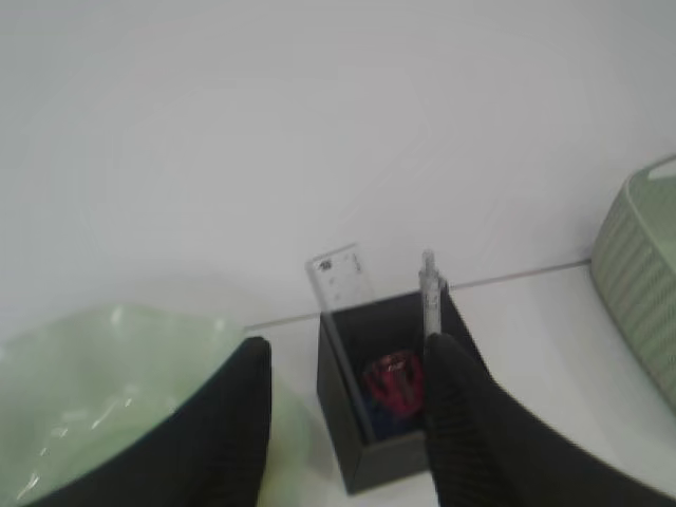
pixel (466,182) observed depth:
48 centimetres
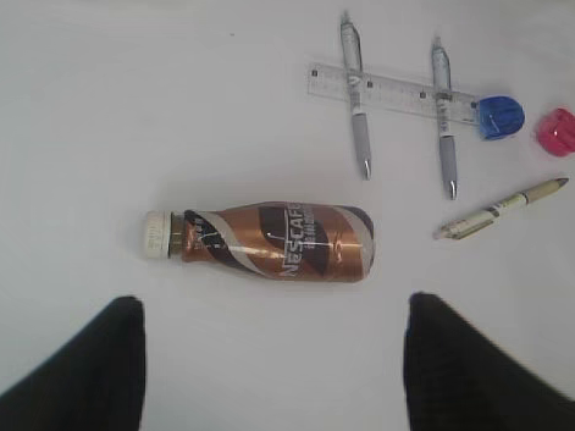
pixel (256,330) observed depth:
45 centimetres
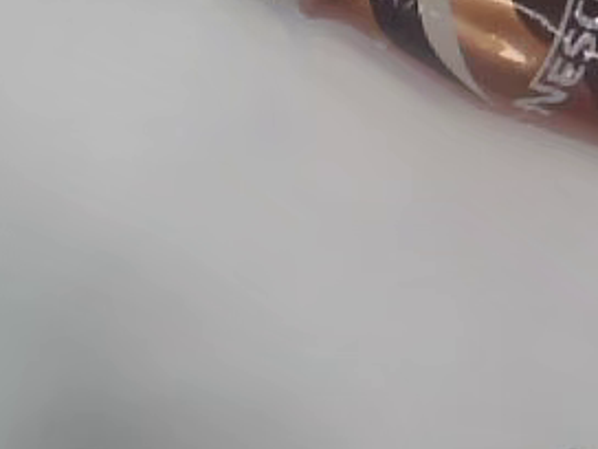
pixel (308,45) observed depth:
34 centimetres
